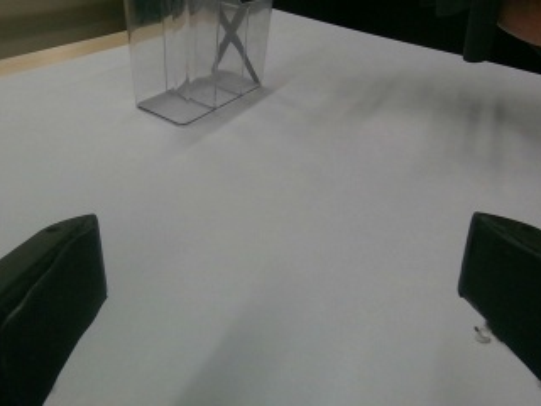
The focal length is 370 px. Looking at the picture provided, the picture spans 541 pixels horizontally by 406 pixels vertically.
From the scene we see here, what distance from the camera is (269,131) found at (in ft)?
1.031

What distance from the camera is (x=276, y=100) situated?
0.362m

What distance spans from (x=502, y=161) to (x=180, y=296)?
29.9cm

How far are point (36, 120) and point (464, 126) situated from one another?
0.388 m

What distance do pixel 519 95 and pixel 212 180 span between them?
0.409 metres

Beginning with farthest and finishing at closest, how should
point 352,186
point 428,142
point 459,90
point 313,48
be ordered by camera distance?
point 313,48, point 459,90, point 428,142, point 352,186

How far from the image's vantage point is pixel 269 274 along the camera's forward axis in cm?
19.4

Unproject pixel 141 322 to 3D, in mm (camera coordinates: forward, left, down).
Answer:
(162, 59, 54)

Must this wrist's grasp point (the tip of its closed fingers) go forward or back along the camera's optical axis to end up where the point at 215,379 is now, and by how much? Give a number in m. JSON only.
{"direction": "forward", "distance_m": 0.034}

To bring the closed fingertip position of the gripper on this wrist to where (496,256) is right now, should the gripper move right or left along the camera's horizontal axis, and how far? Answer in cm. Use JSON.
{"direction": "right", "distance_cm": 4.3}

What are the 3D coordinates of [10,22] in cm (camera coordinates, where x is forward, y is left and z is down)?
(121.6, 91.7, -63.7)

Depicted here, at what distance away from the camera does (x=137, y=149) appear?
265mm

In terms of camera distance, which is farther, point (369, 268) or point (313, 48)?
point (313, 48)

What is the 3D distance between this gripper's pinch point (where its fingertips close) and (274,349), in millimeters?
76

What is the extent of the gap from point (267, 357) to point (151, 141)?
18.9cm

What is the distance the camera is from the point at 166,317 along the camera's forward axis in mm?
166

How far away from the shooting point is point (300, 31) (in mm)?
564

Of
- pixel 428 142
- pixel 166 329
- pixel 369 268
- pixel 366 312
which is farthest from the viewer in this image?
pixel 428 142

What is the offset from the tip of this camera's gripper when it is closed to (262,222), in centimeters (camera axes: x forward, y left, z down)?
(11.2, 0.7, 0.5)

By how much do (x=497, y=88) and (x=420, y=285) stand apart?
372 mm

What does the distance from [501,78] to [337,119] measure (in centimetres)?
28.9

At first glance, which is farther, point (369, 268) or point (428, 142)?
point (428, 142)

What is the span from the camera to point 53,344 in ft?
0.207

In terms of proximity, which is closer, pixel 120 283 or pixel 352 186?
pixel 120 283

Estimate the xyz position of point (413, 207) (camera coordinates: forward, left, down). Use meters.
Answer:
(0.259, -0.097, 0.003)

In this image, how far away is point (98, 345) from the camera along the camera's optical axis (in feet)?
0.492

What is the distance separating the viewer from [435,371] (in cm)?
16.6
